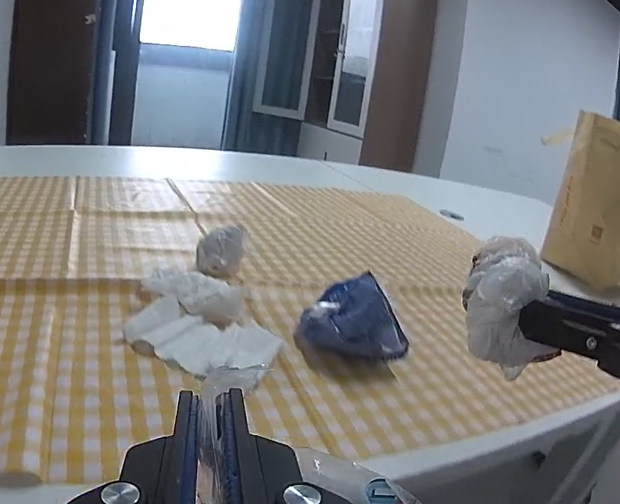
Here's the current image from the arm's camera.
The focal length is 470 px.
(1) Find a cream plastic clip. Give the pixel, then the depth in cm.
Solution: I'd need a view that shows the cream plastic clip, and this one doesn't.
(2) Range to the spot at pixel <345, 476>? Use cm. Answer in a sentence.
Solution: From where the picture was taken, the spot at pixel <345, 476> is about 14.7 cm away.
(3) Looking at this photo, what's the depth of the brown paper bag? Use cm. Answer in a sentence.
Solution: The brown paper bag is at a depth of 80.5 cm.
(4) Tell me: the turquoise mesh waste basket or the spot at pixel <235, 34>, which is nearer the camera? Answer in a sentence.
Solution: I'd need a view that shows the turquoise mesh waste basket, and this one doesn't.
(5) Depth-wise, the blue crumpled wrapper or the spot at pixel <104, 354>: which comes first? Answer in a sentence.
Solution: Between the blue crumpled wrapper and the spot at pixel <104, 354>, the lens is nearest to the spot at pixel <104, 354>.
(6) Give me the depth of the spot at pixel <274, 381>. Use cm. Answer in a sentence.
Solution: The distance from the camera to the spot at pixel <274, 381> is 37.1 cm.
